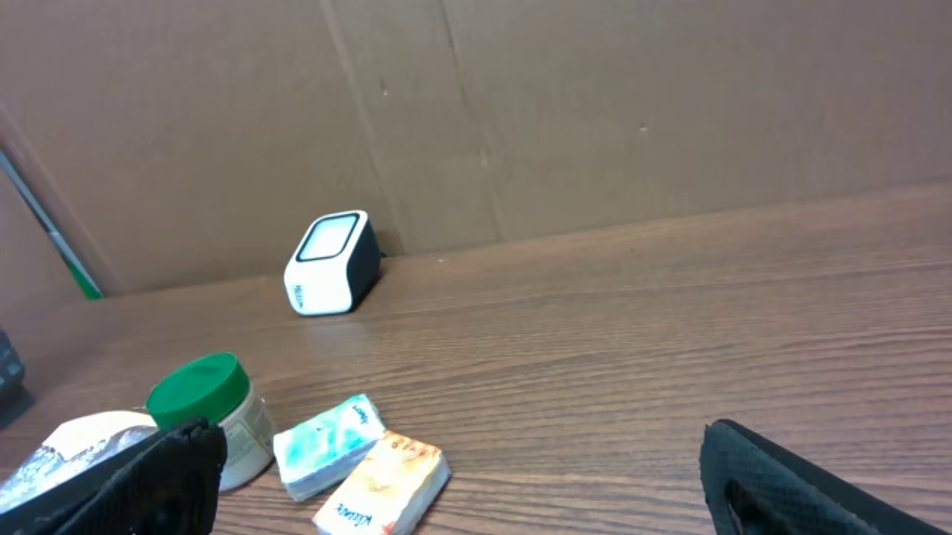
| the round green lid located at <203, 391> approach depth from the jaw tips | 19.8 centimeters. |
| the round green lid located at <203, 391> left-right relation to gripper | Left. |
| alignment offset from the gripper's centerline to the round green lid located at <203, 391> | 19.2 centimeters to the left, 15.1 centimeters down. |
